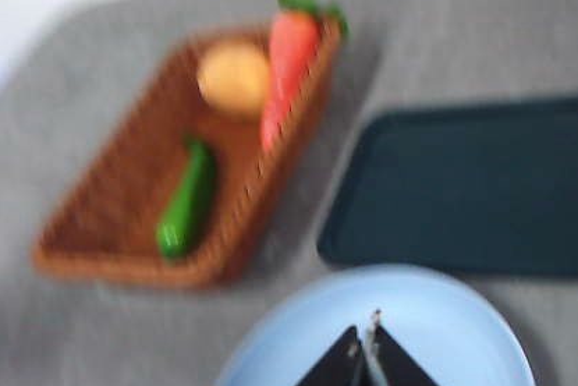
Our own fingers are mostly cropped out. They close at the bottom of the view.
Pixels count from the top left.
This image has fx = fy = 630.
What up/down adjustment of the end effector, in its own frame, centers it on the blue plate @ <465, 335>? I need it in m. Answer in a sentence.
For the arm to point straight at the blue plate @ <465, 335>, its up/down shift in the gripper frame is 0.131 meters down.
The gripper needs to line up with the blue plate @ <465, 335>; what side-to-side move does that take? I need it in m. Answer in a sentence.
To be in line with the blue plate @ <465, 335>, the fingertips should slide 0.061 meters right.
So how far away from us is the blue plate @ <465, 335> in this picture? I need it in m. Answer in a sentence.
The blue plate @ <465, 335> sits 0.382 meters from the camera.
